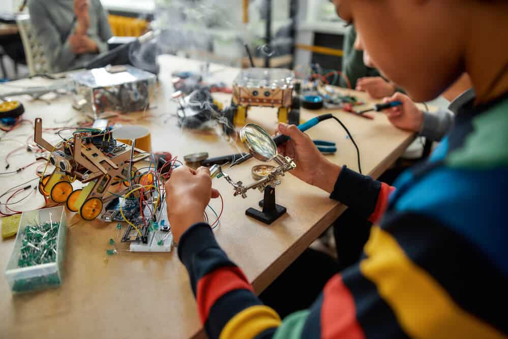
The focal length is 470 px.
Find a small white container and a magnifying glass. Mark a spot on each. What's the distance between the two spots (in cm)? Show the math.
Small white container: at (42, 270), depth ~ 55.6 cm
Magnifying glass: at (259, 143), depth ~ 71.3 cm
Gap across the image ~ 30.1 cm
Depth gap = 71.3 - 55.6 = 15.7 cm
Total distance = sqrt(gap across the image**2 + depth gap**2) = sqrt(30.1**2 + 15.7**2) = 33.9 cm
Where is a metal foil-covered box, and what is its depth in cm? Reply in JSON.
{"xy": [114, 89], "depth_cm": 103.8}
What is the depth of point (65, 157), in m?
0.669
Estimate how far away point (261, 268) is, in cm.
59.9
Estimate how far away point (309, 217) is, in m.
0.699
